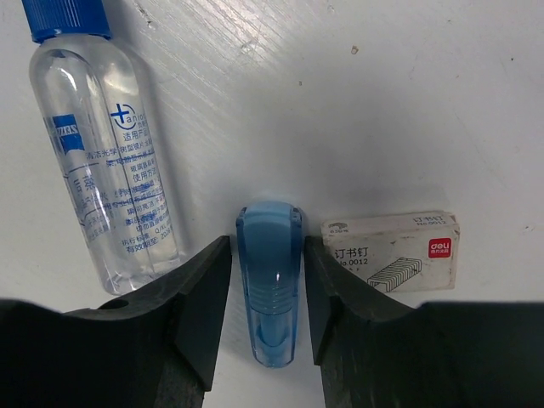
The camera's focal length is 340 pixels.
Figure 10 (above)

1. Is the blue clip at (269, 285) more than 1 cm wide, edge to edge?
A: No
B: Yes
B: Yes
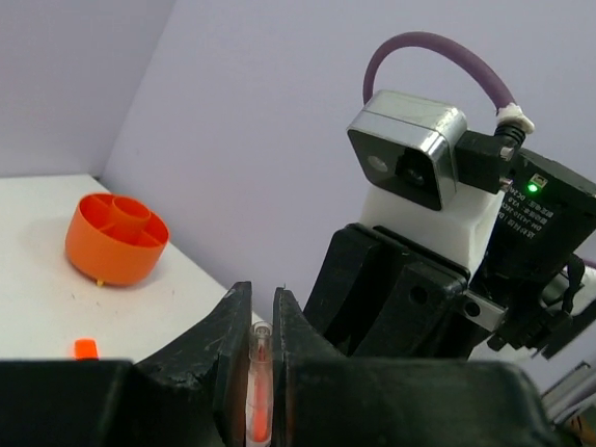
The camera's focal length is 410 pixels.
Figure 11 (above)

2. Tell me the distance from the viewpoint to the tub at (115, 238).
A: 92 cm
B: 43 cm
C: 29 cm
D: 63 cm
D: 63 cm
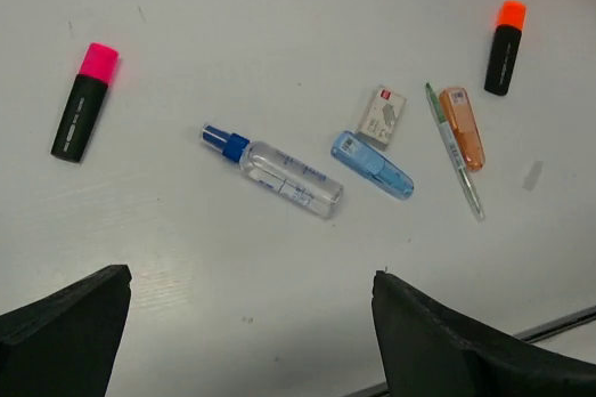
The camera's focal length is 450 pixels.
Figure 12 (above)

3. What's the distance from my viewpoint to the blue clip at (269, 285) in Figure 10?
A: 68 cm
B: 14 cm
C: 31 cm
B: 14 cm
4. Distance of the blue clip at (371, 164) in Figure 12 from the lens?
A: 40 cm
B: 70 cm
A: 40 cm
